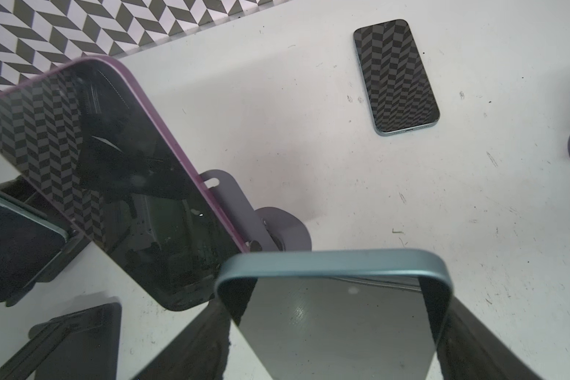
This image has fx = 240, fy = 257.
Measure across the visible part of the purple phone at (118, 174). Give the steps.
True size ~ 7.3 cm
Edge pixels: (72, 222), (166, 127)
Apparent size = sqrt((166 - 72)**2 + (222 - 127)**2) = 134 px
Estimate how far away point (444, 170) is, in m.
0.25
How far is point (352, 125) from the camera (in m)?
0.28
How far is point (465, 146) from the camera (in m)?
0.26
